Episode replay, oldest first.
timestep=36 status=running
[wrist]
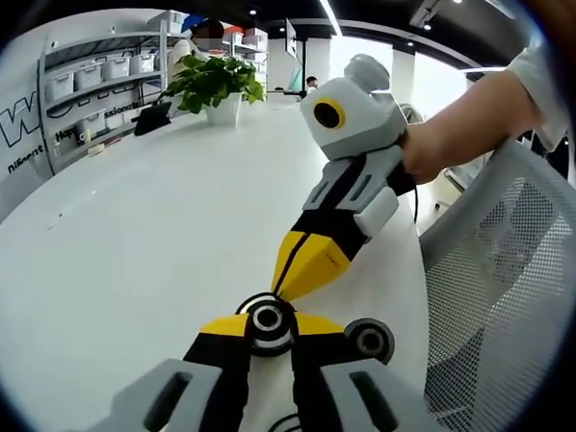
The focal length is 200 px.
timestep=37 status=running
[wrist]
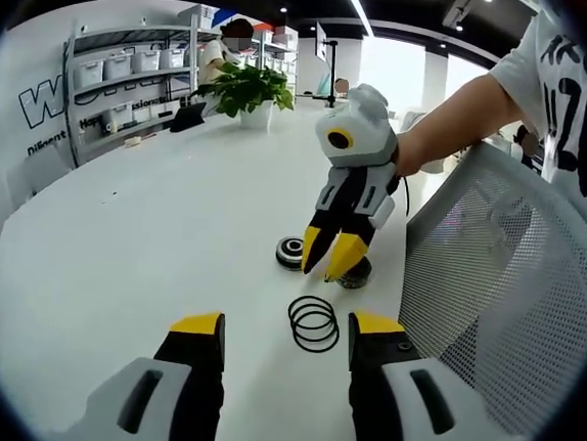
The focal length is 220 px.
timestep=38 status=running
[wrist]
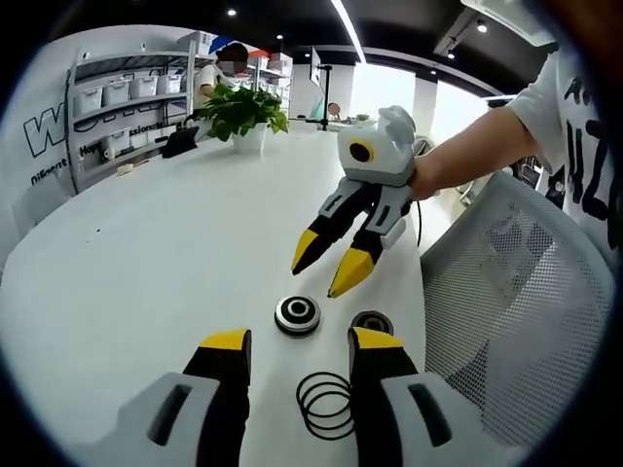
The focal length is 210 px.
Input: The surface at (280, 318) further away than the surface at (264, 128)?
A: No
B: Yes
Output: A
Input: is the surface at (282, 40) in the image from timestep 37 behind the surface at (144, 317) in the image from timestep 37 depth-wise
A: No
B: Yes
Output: B
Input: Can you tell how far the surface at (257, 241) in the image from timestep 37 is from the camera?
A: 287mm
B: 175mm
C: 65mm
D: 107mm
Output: A
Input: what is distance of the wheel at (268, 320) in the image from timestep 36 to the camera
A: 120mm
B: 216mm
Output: A
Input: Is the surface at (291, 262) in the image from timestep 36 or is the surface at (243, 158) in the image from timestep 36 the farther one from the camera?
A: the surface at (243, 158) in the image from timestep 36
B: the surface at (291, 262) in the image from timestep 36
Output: A
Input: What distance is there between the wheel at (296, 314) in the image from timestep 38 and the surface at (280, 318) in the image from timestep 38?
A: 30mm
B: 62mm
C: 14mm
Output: C
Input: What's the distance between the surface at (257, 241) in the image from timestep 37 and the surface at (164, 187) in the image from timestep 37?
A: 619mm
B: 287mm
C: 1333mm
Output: B
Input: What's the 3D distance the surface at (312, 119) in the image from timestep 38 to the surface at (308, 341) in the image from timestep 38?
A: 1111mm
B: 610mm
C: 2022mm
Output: C
